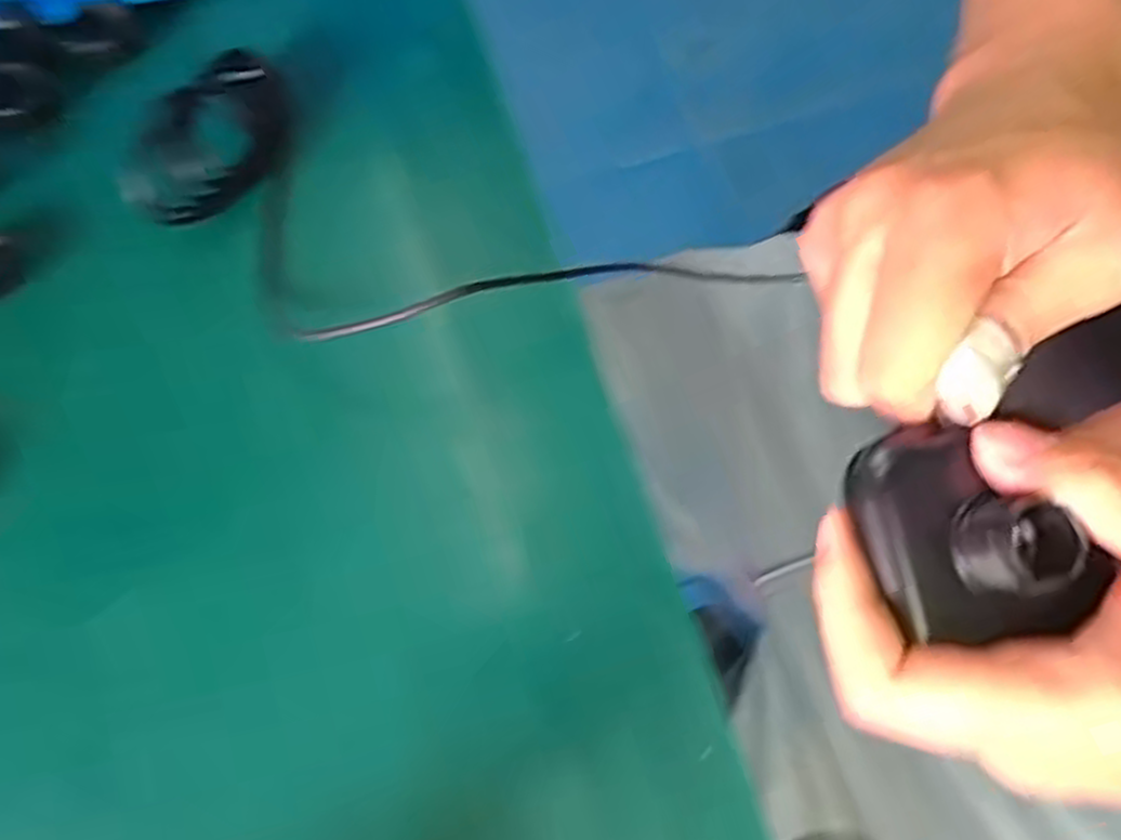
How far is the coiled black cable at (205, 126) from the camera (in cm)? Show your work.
Endpoints: (128, 203), (281, 79)
Actual size ≈ 7.4 cm
Size in pixels = √((281 − 128)² + (203 − 79)²) = 197 px
Focal length ≈ 830 px
Depth = focal length × actual size / size in pixels = 830 × 7.4 / 197 = 31.2 cm
